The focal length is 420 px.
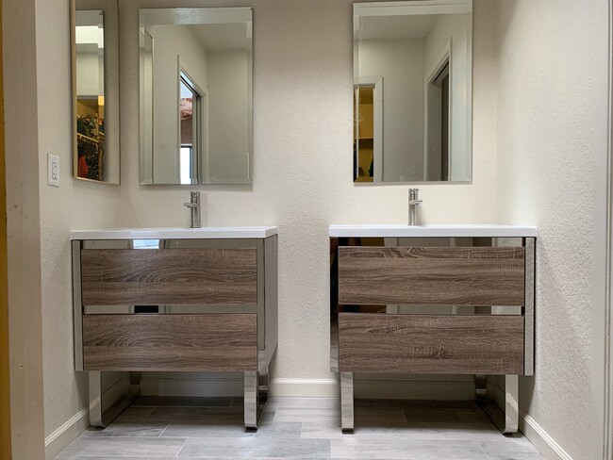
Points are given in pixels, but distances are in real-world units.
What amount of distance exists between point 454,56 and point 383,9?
1.34 feet

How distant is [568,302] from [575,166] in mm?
442

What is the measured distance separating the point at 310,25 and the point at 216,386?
6.07 feet

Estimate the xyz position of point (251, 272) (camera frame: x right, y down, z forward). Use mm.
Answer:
(-213, 166, 1626)

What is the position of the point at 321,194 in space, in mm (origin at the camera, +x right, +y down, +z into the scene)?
(72, -175, 2086)

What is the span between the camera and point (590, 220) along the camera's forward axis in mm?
1246

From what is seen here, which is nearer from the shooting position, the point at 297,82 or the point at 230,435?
the point at 230,435

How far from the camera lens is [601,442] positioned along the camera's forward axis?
1.19m

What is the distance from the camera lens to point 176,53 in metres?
2.10

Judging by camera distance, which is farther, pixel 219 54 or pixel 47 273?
pixel 219 54

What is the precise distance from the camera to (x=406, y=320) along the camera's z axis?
1.60 meters

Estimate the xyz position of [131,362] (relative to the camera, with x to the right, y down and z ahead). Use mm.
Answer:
(-685, 519, 1648)

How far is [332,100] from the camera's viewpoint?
207cm

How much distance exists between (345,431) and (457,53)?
1798mm

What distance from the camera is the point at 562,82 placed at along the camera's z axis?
1.41 meters

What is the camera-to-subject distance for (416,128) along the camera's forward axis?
2.04m

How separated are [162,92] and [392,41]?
1160 mm

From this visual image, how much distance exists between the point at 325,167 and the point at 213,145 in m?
0.57

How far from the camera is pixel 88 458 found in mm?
1560

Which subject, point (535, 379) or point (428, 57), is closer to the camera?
point (535, 379)

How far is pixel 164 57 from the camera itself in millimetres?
2094
